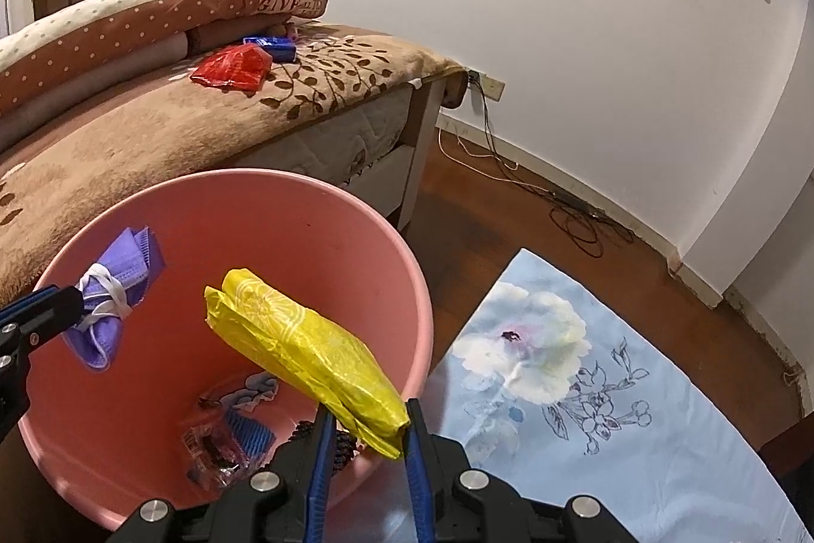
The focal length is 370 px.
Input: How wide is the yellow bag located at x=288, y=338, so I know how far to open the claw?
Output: 2.6 cm
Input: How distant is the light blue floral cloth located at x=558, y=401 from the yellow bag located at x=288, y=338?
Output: 15.8 cm
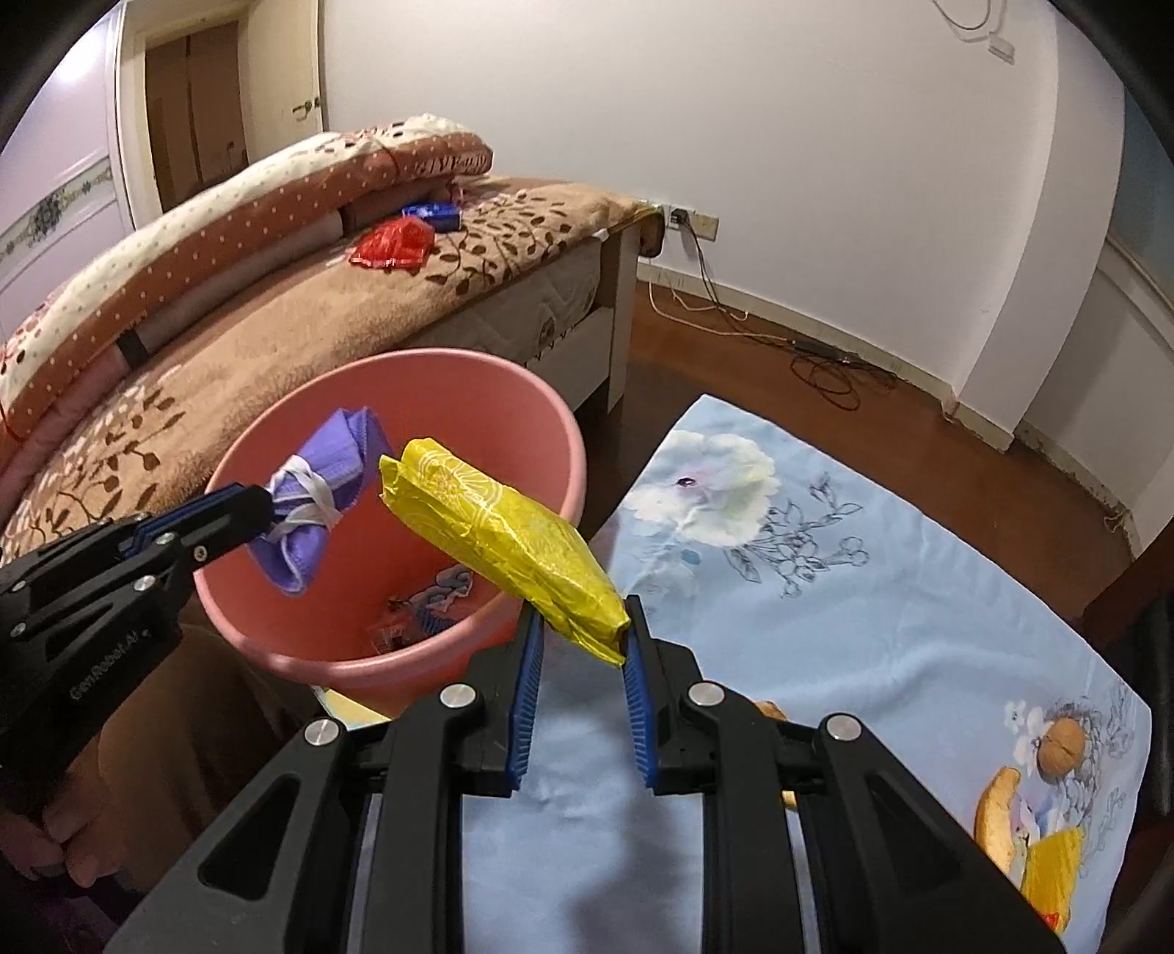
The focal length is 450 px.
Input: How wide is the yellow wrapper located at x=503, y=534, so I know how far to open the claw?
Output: 2.6 cm
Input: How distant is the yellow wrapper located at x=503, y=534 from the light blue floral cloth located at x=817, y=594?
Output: 17.7 cm
